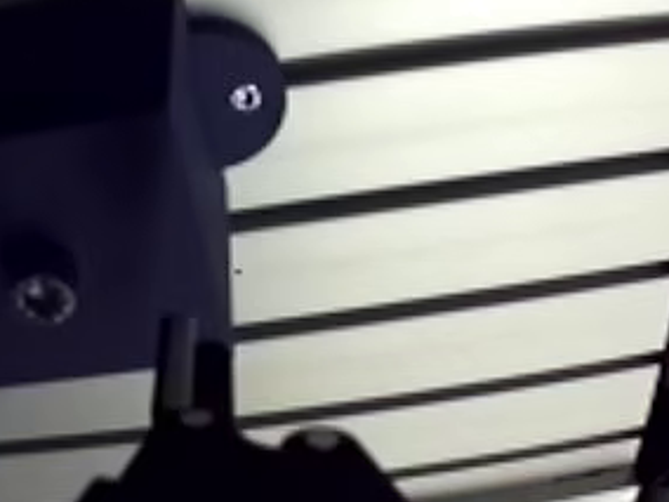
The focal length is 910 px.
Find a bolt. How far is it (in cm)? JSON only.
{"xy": [45, 295], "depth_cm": 20.4}
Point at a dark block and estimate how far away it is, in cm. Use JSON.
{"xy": [34, 173], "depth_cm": 18.8}
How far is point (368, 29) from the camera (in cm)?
24.1
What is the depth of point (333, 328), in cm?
32.0
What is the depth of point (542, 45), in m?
0.247
